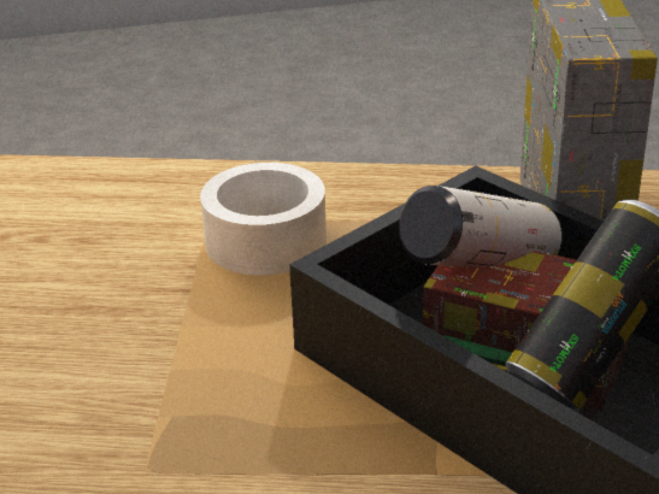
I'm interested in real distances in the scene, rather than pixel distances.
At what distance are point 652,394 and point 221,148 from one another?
2.199 metres

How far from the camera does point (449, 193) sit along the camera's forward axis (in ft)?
2.428

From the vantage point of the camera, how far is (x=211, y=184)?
94.2 cm

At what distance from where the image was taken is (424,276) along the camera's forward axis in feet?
2.912

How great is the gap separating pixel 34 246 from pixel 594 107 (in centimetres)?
47.7

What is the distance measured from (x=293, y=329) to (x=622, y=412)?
23.8 centimetres

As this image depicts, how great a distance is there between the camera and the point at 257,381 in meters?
0.800

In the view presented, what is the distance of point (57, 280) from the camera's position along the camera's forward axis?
91.6 centimetres

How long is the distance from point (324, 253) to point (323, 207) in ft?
0.426

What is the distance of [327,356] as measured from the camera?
2.624ft

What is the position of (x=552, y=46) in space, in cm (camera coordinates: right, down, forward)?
(17.0, -15.3, 85.4)

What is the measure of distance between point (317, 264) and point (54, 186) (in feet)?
1.190

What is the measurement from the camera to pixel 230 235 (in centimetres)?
89.9

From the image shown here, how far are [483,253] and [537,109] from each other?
0.698ft

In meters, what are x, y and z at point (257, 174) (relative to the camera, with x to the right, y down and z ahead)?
(-0.062, -0.062, 0.963)

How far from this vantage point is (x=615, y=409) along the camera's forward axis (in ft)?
2.488

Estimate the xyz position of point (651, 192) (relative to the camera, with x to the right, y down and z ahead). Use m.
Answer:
(0.290, -0.049, 1.006)

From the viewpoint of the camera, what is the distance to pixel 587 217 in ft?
2.722
